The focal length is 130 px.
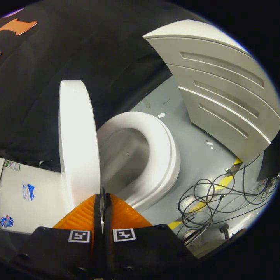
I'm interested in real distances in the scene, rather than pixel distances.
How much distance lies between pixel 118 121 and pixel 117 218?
0.38 m

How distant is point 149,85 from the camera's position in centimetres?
96.8

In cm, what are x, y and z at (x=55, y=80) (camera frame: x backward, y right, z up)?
(-57.1, -47.4, 43.8)

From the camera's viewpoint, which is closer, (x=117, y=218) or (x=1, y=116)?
(x=117, y=218)

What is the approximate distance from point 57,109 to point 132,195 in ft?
2.63

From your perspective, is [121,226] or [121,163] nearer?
[121,226]

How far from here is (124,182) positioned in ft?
1.75

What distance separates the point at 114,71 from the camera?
762 millimetres

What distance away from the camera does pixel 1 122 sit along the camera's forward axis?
1.529ft

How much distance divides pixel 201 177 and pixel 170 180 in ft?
1.36

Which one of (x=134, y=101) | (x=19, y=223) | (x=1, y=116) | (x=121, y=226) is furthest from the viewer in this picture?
(x=134, y=101)

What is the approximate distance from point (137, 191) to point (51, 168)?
1.09 meters

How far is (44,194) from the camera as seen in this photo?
1.084 feet

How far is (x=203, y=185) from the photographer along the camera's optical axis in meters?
0.56

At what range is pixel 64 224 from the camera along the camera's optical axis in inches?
2.46

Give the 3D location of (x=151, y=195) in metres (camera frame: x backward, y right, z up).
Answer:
(-0.256, 0.033, -0.135)

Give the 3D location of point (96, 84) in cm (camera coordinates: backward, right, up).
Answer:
(-76.2, -26.5, 44.2)

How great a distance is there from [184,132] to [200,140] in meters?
0.11

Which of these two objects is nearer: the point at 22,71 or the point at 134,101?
the point at 22,71

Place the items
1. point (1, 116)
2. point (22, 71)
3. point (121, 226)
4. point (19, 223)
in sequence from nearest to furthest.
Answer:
point (121, 226) < point (19, 223) < point (22, 71) < point (1, 116)

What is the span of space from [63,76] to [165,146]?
29.30 inches

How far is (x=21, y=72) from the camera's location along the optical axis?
38.3 cm

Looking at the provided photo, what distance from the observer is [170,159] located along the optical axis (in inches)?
10.97
